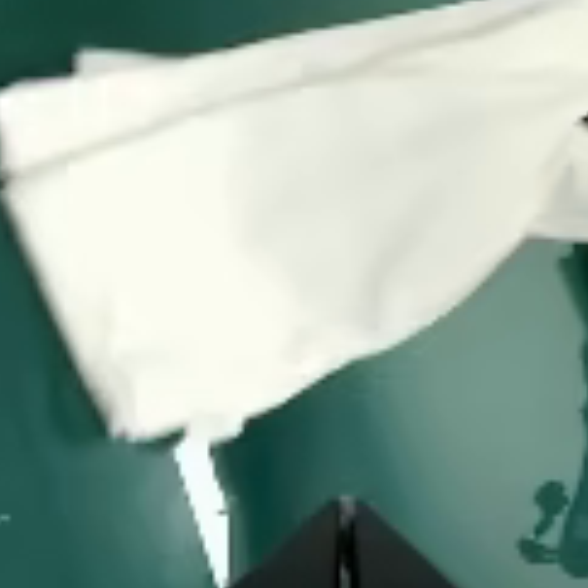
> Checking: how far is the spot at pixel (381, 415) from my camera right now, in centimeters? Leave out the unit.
72.8
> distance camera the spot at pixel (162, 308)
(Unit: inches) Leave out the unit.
21.7
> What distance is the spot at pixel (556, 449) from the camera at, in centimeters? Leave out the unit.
85.7
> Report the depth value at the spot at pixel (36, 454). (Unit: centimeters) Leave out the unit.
55.3
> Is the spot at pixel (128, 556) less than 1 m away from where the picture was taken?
Yes.
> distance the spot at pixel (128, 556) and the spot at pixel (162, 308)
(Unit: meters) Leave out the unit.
0.127
